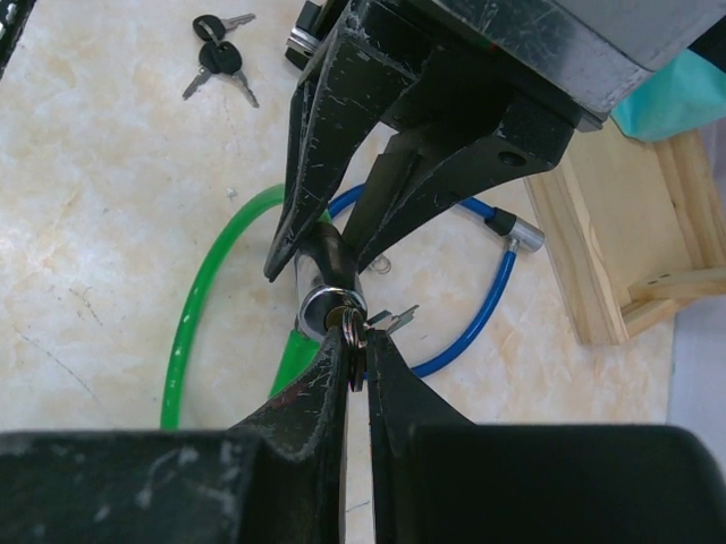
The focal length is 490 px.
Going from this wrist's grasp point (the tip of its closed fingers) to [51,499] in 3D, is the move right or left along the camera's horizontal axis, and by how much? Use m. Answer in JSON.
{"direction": "left", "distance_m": 0.020}

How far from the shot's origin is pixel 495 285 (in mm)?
471

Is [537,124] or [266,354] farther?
[266,354]

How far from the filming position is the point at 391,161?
0.192 metres

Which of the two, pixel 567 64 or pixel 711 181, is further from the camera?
pixel 711 181

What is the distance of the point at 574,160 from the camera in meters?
0.541

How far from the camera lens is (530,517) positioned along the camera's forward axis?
1.19 inches

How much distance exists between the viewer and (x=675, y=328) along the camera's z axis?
60.1 cm

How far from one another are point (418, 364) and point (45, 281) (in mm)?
292

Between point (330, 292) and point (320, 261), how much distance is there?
0.064 ft

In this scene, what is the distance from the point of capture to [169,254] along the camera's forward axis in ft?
1.202

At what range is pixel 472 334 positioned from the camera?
45.1 centimetres

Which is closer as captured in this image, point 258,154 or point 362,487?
point 362,487

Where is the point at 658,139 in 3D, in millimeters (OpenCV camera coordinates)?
(355, -158, 574)

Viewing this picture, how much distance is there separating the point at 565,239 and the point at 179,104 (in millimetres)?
375

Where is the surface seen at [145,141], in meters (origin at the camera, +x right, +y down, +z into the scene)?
(-0.162, -0.098, 0.369)

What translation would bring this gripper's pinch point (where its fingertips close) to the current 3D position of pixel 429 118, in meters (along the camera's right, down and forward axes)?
(0.023, -0.075, 0.022)

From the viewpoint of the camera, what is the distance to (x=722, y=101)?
1.605 ft

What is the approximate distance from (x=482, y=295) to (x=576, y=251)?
106 mm

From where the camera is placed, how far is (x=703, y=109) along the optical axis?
0.506 meters

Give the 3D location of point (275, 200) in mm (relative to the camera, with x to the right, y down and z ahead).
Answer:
(-69, -56, 388)

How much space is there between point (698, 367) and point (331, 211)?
1.593ft

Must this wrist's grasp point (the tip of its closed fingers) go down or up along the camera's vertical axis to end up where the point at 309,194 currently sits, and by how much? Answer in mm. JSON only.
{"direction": "up", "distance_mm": 48}

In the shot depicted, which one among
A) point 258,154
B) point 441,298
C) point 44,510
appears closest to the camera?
point 44,510

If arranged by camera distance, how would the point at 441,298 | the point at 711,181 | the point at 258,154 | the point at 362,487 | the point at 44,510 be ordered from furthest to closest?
1. the point at 711,181
2. the point at 441,298
3. the point at 258,154
4. the point at 362,487
5. the point at 44,510

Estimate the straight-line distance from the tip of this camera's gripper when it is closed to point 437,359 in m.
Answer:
0.301
